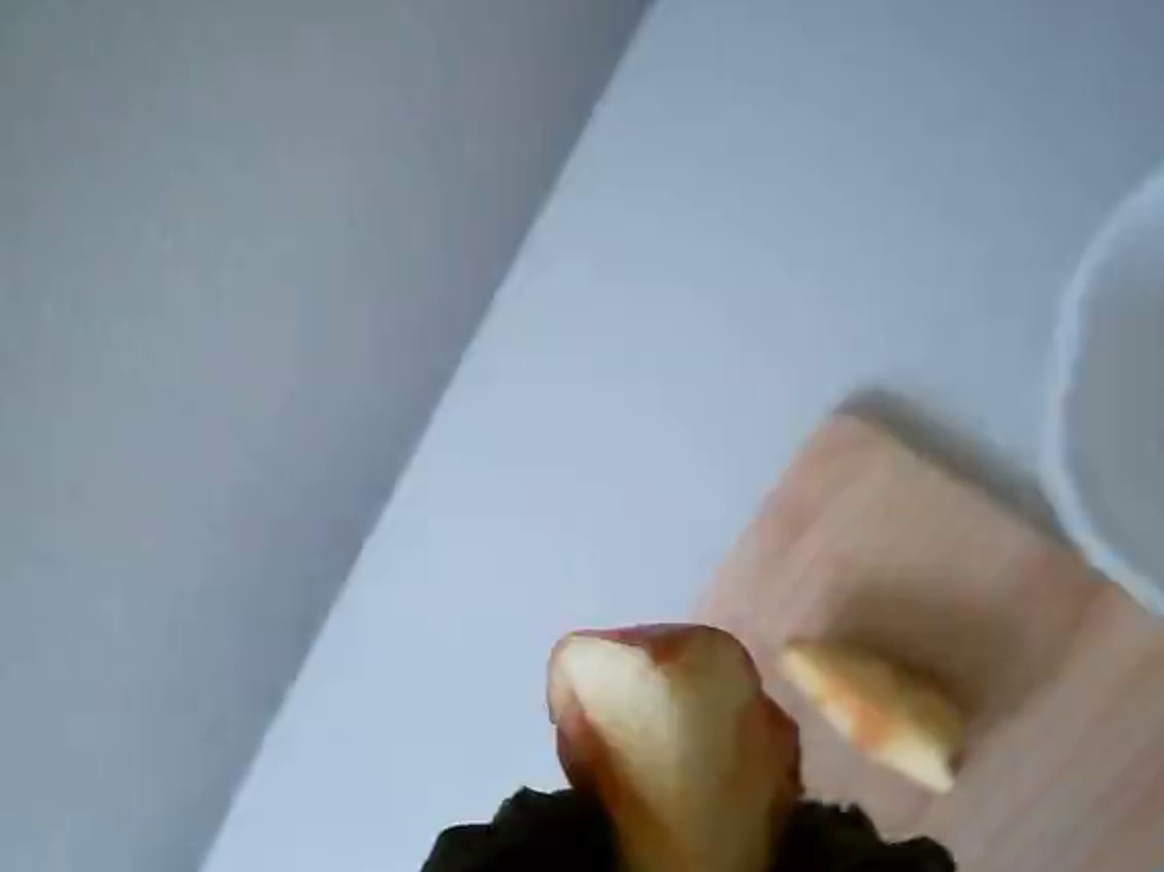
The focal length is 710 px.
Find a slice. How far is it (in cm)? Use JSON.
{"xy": [879, 704], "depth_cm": 21.4}
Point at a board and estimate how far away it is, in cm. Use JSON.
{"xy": [1113, 731], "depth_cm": 19.9}
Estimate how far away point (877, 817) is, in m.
0.23
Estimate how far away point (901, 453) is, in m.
0.23
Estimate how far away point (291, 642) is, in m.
0.44
